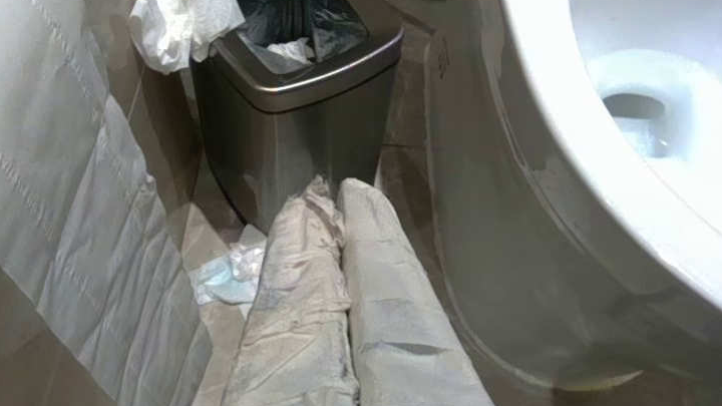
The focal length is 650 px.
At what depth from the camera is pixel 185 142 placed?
0.816 metres

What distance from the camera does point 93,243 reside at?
0.259 m

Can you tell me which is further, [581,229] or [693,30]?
[693,30]

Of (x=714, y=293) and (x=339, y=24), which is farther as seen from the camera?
(x=339, y=24)

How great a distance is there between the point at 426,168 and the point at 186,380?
22.78 inches

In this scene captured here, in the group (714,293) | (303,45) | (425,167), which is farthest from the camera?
(425,167)

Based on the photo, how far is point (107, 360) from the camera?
289mm

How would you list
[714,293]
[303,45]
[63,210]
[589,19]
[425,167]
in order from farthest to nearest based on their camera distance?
[425,167]
[303,45]
[589,19]
[714,293]
[63,210]

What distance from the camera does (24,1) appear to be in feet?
0.646

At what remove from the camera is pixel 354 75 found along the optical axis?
62.8cm

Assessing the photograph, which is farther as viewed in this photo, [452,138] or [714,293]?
[452,138]

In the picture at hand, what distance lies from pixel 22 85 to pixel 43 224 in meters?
0.047

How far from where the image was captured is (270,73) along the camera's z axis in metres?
0.617

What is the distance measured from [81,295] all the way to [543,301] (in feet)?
1.784

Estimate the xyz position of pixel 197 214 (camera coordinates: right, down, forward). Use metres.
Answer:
(-0.228, 0.014, 0.875)

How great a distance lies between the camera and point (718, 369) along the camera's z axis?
0.470 metres

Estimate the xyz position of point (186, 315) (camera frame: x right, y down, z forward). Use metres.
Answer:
(-0.118, 0.075, 0.420)

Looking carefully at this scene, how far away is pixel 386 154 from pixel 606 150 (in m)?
0.532

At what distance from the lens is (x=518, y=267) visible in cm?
69.6

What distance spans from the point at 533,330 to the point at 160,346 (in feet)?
1.578

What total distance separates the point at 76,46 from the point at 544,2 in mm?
384

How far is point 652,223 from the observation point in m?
0.413

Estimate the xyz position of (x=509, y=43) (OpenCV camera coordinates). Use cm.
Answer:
(10.6, -11.7, 50.3)
